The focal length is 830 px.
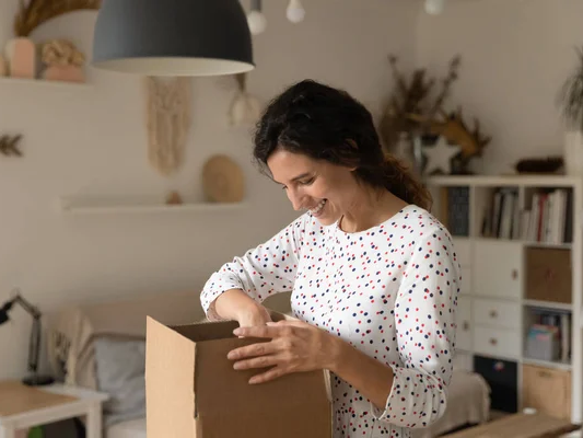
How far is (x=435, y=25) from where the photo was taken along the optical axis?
16.5 feet

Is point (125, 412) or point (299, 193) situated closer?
point (299, 193)

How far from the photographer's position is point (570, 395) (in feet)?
13.7

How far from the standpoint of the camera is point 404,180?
151 centimetres

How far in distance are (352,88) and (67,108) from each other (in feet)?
5.92

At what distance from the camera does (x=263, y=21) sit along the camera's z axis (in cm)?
285

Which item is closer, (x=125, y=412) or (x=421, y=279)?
(x=421, y=279)

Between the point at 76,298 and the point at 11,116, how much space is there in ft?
2.63

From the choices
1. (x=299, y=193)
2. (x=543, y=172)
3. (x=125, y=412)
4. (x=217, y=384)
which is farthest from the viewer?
(x=543, y=172)

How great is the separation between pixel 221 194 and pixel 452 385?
141 cm

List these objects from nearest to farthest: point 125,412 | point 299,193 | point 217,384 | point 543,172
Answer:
1. point 217,384
2. point 299,193
3. point 125,412
4. point 543,172

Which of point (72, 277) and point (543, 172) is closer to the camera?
point (72, 277)

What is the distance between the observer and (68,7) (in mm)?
3414

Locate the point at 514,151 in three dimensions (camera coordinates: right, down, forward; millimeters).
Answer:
(1255, -378, 4678)

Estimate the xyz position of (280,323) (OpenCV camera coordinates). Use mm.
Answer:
(-17, 160, 1275)

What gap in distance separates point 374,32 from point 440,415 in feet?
12.4

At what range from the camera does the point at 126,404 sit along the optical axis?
3.24 meters

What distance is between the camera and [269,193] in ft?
14.3

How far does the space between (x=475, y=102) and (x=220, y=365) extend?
3945 mm

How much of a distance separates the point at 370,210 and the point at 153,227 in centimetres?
247

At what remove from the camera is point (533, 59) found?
4580 mm

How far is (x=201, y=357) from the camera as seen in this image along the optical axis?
116cm

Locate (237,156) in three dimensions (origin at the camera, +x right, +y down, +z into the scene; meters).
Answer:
(-0.27, -0.31, 4.16)
